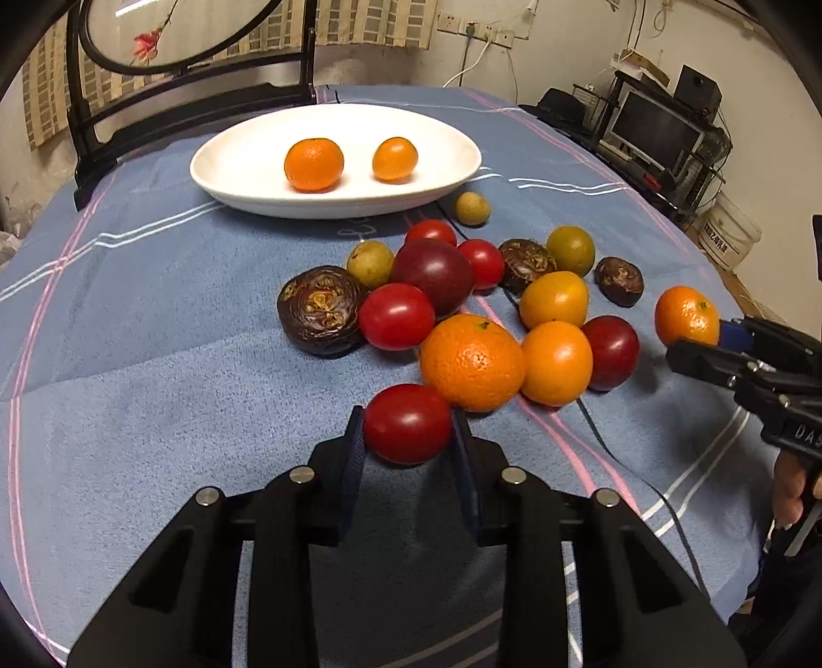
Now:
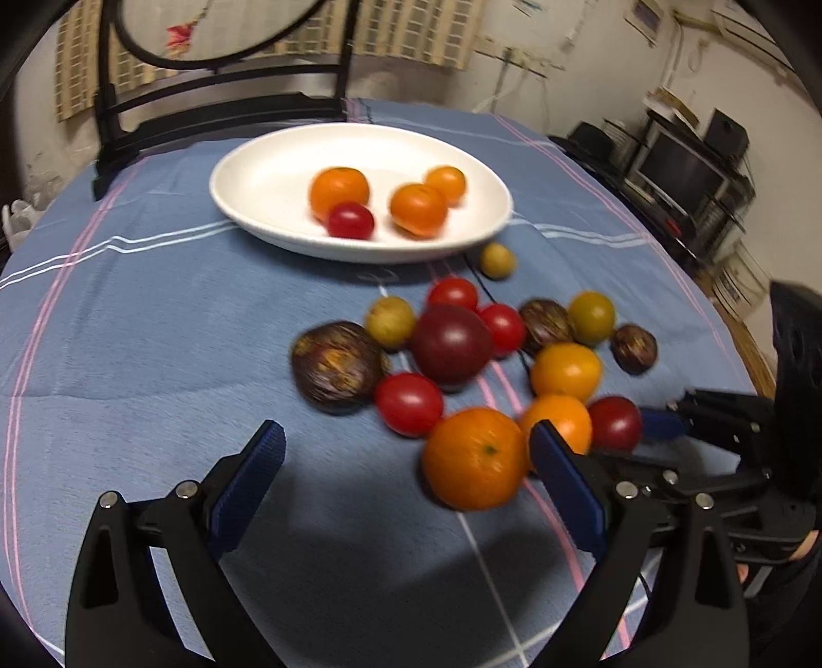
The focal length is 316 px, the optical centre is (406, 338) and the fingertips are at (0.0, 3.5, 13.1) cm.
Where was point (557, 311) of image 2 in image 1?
[536, 248]
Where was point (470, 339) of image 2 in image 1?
[451, 267]
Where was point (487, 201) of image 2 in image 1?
[457, 154]
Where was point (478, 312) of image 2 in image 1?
[456, 246]
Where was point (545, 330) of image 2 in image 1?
[526, 266]
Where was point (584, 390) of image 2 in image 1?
[575, 315]
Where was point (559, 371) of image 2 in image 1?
[546, 298]
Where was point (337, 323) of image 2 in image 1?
[320, 267]
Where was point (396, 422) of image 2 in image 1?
[387, 339]
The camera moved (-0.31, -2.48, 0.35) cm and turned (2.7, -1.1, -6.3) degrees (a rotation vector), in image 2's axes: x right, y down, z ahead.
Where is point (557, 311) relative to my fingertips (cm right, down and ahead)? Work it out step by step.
Match in image 1: (536, 248)
Lens distortion: too large to triangulate
Depth by eye ≈ 18.4 cm
Right of the camera ≈ 9.6 cm
Down from the camera ≈ -1.7 cm
From the fingertips = (right, down, depth) - fingertips = (9.6, -1.7, 18.4) - (0.0, 3.5, 13.1) = (9.6, -5.2, 5.3) cm
Between the fingers? no
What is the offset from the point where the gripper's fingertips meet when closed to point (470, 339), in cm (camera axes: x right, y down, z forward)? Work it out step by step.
Match in image 1: (451, 267)
Lens distortion: small
With the camera's turn undone = (451, 267) rotated by (-2.7, 1.1, 6.3) degrees = (463, 288)
Parallax in y = 288 - 339 = -51 px
Pixels from centre = 288 - 338 = -50 px
Depth = (focal length · move down - pixels from centre · move ahead) / parallax = (316 · (-2.48) - (-50) · 0.35) / (-51) = (-783.68 - (-17.5)) / (-51) = -766.18 / (-51) = 15.0 cm
Right of the camera = (x - centre x) · depth / focal length = (470 - 406) · 15.0 / 316 = 3.0 cm
Down from the camera = (y - centre y) · depth / focal length = (339 - 338) · 15.0 / 316 = 0.0 cm
From the fingertips = (right, down, depth) - fingertips = (3.0, 0.0, 15.0) - (0.0, 3.5, 13.1) = (3.0, -3.5, 1.9) cm
Between the fingers? no
